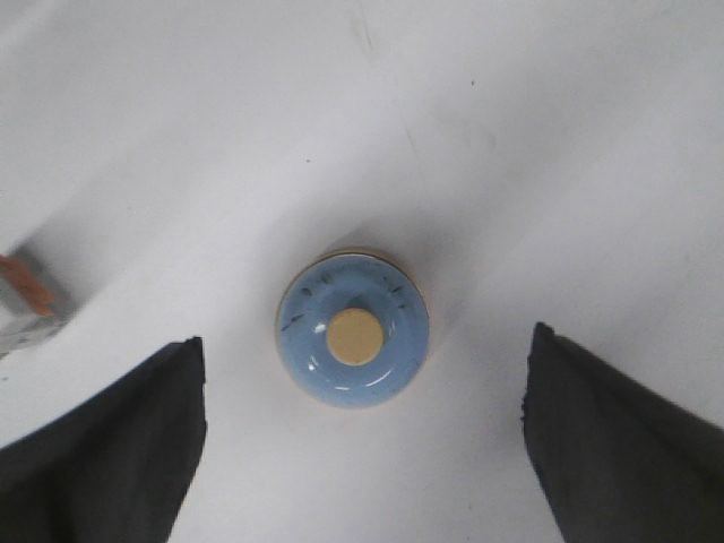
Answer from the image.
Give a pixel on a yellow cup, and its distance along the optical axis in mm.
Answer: Not in the image.
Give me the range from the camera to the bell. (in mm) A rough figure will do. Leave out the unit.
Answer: 191
